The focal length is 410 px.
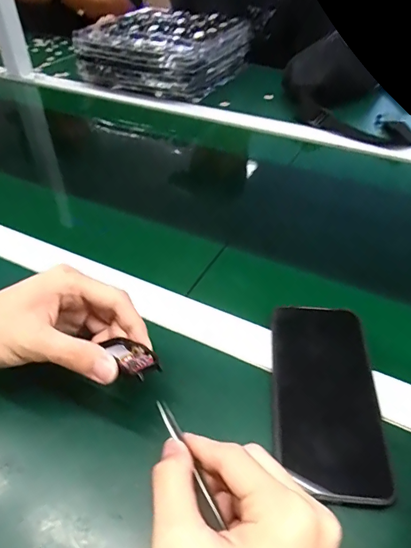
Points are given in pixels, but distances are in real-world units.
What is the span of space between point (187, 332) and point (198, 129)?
55.0 centimetres

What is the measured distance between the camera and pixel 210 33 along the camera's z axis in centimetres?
76.6

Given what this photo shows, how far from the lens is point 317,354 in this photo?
331 millimetres

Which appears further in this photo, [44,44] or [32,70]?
[44,44]

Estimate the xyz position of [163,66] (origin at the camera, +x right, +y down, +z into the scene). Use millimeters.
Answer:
(-76, -373, 742)

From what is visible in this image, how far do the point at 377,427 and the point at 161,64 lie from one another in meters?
0.69

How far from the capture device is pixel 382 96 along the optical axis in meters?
0.77

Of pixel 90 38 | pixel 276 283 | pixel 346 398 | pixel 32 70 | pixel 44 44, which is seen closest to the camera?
pixel 346 398

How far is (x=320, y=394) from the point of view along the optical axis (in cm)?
31.2

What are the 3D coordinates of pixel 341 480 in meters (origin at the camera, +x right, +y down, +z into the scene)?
(0.090, 0.138, 0.266)

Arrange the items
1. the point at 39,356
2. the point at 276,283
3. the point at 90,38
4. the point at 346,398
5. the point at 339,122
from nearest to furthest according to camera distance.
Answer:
the point at 39,356, the point at 346,398, the point at 276,283, the point at 339,122, the point at 90,38

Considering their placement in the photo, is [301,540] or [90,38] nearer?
[301,540]

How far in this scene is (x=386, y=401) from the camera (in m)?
0.31

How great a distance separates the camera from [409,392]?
0.31 metres

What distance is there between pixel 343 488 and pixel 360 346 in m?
0.12

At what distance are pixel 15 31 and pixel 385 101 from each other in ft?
2.34

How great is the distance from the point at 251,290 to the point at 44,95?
2.300ft

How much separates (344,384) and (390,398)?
0.111ft

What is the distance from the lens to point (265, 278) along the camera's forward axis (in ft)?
1.46

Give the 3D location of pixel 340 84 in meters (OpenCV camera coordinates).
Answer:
(0.229, -0.322, 0.704)

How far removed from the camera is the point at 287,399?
0.31 m

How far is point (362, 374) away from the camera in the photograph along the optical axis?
323mm

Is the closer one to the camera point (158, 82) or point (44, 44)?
point (158, 82)
